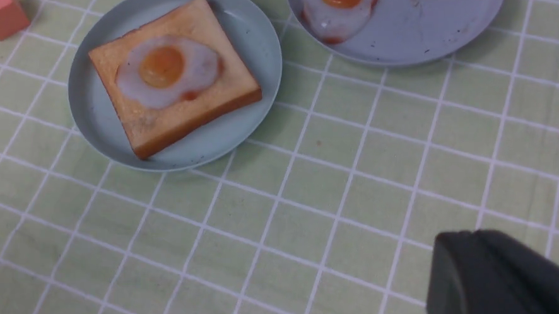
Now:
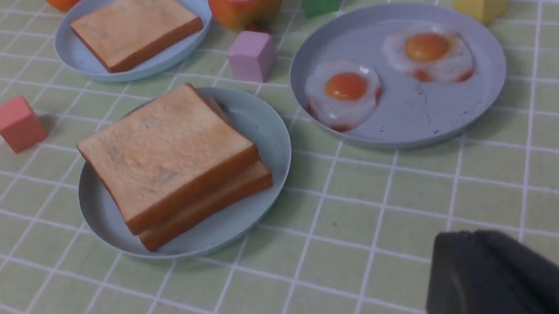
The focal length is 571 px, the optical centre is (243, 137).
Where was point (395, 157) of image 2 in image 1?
[384, 76]
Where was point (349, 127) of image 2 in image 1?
[340, 39]
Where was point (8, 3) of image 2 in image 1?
out of view
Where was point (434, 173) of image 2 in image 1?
[419, 96]
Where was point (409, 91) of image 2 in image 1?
[405, 1]
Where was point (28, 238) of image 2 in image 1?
[21, 137]
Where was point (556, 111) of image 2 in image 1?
[547, 36]
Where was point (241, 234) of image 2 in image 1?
[229, 151]
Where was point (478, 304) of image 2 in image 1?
on the gripper
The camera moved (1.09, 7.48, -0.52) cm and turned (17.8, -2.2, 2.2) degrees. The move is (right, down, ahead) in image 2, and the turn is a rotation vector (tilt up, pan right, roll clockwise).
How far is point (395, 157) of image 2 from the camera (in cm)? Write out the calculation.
Same point in image 1: (384, 76)
Lens distortion: small
Corrected for the turn = (384, 76) rotated by (-17.8, 2.2, -2.2) degrees = (411, 250)
Disparity in y = 250 − 157 = 93 px
Pixels from centre = 250 − 137 = 113 px
Depth = (focal length × move down − pixels from centre × move ahead) / disparity = (571 × 7.48 − 113 × (-0.52)) / 93 = (4271.08 − (-58.76)) / 93 = 4329.84 / 93 = 46.6 cm
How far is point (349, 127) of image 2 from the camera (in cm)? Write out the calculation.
Same point in image 1: (340, 39)
Lens distortion: small
Corrected for the turn = (340, 39) rotated by (-17.8, 2.2, -2.2) degrees = (362, 214)
Disparity in y = 214 − 127 = 87 px
Pixels from centre = 214 − 137 = 77 px
Depth = (focal length × move down − pixels from centre × move ahead) / disparity = (571 × 7.48 − 77 × (-0.52)) / 87 = (4271.08 − (-40.04)) / 87 = 4311.12 / 87 = 49.6 cm
